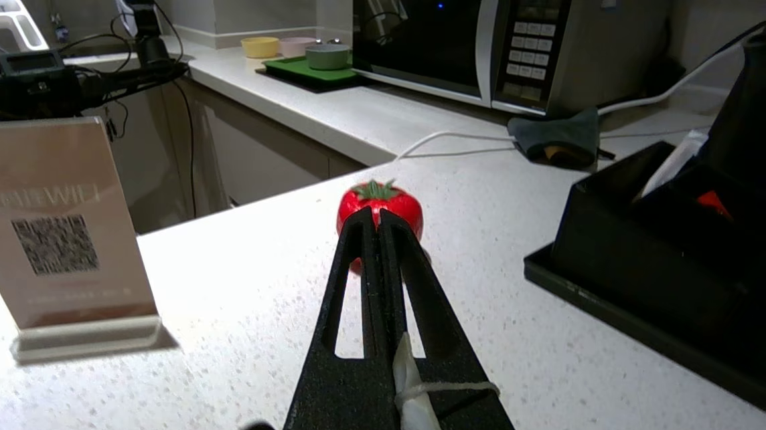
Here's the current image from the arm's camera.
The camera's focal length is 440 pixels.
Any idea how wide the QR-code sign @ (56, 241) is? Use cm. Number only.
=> 4.3
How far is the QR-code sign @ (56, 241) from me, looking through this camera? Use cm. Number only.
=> 28.1
